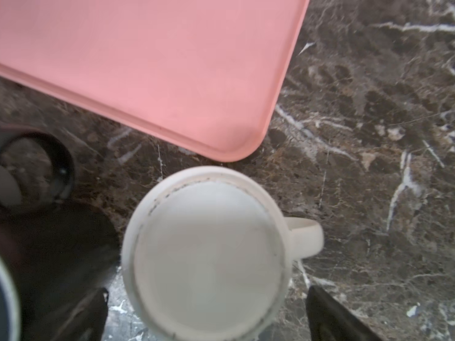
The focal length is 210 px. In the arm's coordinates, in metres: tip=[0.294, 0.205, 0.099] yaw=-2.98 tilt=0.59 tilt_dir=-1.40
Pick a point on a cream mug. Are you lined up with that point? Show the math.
Cream mug: pixel (205, 256)
Where the gripper would land: (204, 298)
Error right in the picture ~ 0.000 m
Error up in the picture ~ 0.018 m
Picture right, in the arm's axes = (cos(yaw), sin(yaw)) = (cos(-2.98), sin(-2.98)) = (-0.987, -0.161)
Picture up, in the arm's axes = (-sin(yaw), cos(yaw)) = (0.161, -0.987)
Move = error right * picture right + error up * picture up = 0.000 * (-0.987, -0.161) + 0.018 * (0.161, -0.987) = (0.003, -0.018) m
Goal = tip + move = (0.294, 0.205) + (0.003, -0.018) = (0.297, 0.187) m
Distance to move = sqrt(0.003**2 + (-0.018)**2) = 0.018 m
Lined up (within 0.02 m)? 0.018 < 0.02, so yes
